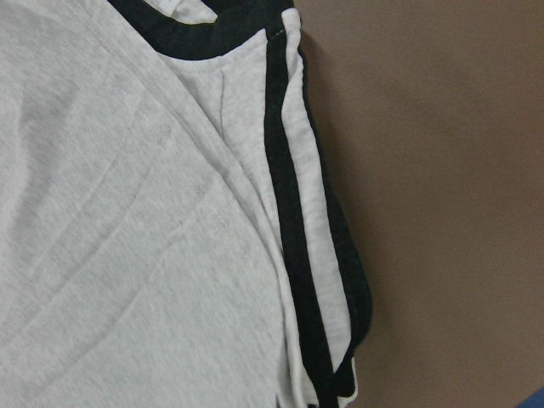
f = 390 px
Looking through the camera, the spot at pixel (434, 325) is about one hundred ninety-six millimetres away.
Relative to the camera, the striped cuff near (290, 256) sits at a depth of two hundred four millimetres.
In camera coordinates, the spot at pixel (429, 70) has a depth of one hundred ninety-two millimetres.
The depth of the spot at pixel (30, 84) is two hundred fifty-three millimetres.
The depth of the spot at pixel (179, 267) is two hundred thirty millimetres.
